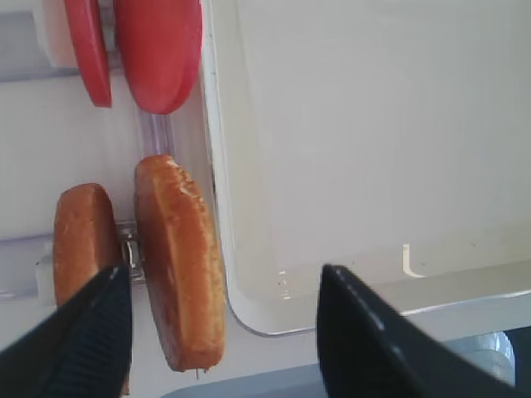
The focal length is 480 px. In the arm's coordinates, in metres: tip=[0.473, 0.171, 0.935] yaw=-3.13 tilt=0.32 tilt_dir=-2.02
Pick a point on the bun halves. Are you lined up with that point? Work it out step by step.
Bun halves: at (179, 258)
Where the gripper would land: (200, 235)
Offset right in the image ≈ -0.008 m
Offset up in the image ≈ -0.008 m
Image right, in the arm's axes = (cos(yaw), sin(yaw)) = (cos(-3.13), sin(-3.13)) = (-1.000, -0.012)
Image up, in the arm's axes = (-sin(yaw), cos(yaw)) = (0.012, -1.000)
Move = offset right · image right + offset up · image up = -0.008 · (-1.000, -0.012) + (-0.008) · (0.012, -1.000) = (0.008, 0.008) m
Target = tip + move = (0.473, 0.171) + (0.008, 0.008) = (0.481, 0.179) m
Distance to move = √(0.008² + 0.008²) = 0.011 m
Lined up (within 0.02 m)? 0.011 < 0.02, so yes
